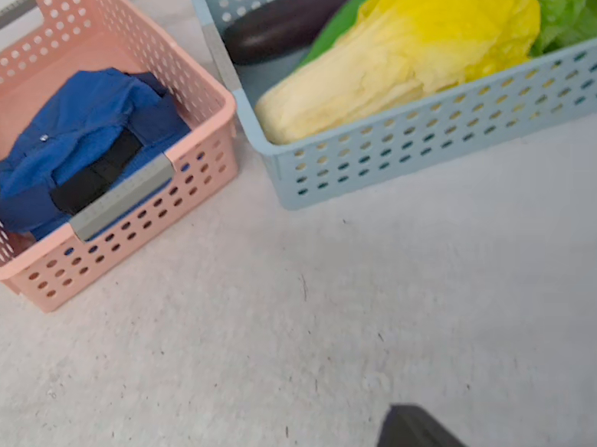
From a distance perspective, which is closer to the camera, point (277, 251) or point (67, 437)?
point (67, 437)

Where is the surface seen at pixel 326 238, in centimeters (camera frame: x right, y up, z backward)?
(1.6, -0.9, -40.7)

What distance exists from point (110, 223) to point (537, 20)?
1.016ft

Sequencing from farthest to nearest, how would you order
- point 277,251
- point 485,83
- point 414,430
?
point 277,251
point 485,83
point 414,430

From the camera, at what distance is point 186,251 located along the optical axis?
0.406 meters

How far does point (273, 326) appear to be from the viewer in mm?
376

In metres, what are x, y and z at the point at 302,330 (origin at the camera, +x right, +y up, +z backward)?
(-0.002, -0.065, -0.375)

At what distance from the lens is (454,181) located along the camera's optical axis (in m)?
0.425

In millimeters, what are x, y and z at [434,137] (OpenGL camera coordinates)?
(88, 58, -400)

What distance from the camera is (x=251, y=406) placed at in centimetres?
35.2

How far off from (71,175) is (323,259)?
19.6 cm

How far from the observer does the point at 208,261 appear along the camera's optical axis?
1.316 feet

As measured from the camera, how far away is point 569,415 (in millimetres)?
348

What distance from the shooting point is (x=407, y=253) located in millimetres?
398

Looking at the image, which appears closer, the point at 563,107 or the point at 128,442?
the point at 128,442

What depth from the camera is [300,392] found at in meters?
0.355

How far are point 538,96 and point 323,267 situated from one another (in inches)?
6.98

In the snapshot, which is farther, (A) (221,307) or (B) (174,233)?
(B) (174,233)

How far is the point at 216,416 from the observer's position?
34.8cm

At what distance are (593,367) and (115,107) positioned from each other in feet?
1.103

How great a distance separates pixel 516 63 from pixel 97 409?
1.145ft

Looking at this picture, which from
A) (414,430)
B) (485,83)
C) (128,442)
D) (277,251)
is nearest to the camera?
(414,430)

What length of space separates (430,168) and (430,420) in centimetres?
34.2
